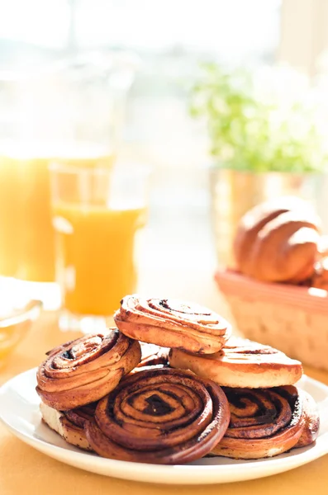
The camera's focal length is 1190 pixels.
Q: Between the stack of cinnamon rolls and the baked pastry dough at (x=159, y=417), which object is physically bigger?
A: The stack of cinnamon rolls.
